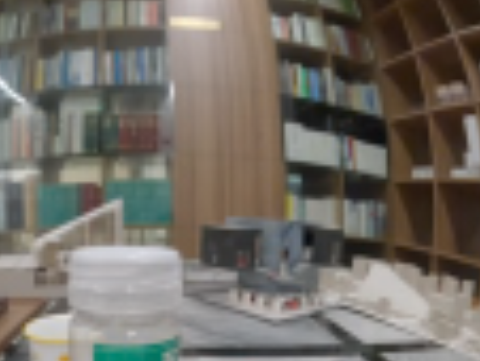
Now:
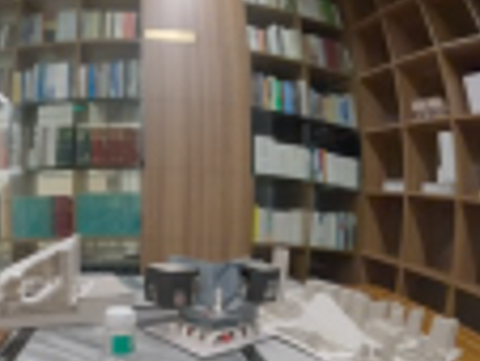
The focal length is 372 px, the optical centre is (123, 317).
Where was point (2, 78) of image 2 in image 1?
[24, 65]
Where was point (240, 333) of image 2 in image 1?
[305, 300]
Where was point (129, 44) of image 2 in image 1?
[154, 32]
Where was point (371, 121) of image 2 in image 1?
[396, 109]
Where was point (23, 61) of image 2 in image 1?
[46, 49]
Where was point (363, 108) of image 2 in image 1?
[387, 96]
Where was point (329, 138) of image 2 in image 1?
[355, 127]
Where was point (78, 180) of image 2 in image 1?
[106, 168]
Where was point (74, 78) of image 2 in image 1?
[99, 65]
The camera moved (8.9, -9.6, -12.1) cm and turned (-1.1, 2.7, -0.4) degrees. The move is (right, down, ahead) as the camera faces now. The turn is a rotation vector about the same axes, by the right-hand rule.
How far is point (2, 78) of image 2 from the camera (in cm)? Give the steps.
Match in image 1: (24, 65)
Lens distortion: too large to triangulate
Estimated depth ≈ 213.5 cm
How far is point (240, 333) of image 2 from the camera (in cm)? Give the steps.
Match in image 1: (305, 300)
Lens distortion: too large to triangulate
Estimated depth ≈ 95.0 cm
